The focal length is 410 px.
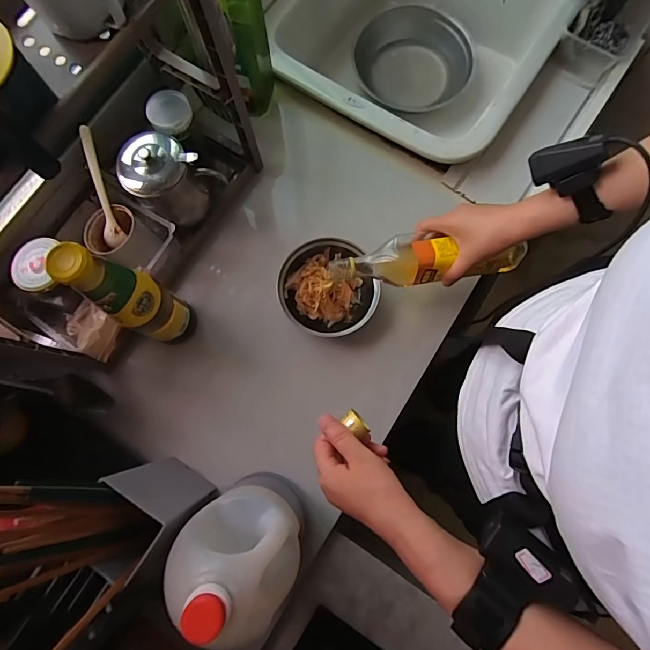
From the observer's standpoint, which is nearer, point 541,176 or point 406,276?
point 541,176

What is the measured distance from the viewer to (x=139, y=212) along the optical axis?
589 millimetres

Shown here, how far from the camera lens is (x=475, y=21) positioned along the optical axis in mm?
871

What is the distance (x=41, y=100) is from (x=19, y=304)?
35.5 centimetres

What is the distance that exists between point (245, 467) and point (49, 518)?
281mm

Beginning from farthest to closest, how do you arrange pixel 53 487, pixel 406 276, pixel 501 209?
1. pixel 406 276
2. pixel 501 209
3. pixel 53 487

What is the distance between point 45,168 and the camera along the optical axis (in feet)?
1.08

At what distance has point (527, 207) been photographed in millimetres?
449

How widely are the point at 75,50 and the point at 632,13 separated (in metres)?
0.87

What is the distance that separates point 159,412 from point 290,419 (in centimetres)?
19.4

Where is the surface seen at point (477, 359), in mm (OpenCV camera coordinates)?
(157, 35, 427)

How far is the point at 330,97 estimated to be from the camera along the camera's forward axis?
67.7 cm

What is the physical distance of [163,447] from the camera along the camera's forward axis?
1.896 ft

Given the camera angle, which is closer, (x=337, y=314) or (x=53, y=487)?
(x=53, y=487)

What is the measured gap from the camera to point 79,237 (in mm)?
615

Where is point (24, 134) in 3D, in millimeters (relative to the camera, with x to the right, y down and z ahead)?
(-223, -141, 307)

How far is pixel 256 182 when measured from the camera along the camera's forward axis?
680 millimetres

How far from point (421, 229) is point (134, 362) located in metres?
0.44

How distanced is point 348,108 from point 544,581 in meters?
0.66

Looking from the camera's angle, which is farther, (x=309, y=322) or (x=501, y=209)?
(x=309, y=322)

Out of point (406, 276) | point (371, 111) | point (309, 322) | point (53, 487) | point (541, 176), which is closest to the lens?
point (53, 487)

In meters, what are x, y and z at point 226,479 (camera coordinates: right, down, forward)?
(-0.141, 0.220, 0.587)

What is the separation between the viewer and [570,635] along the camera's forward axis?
287 mm
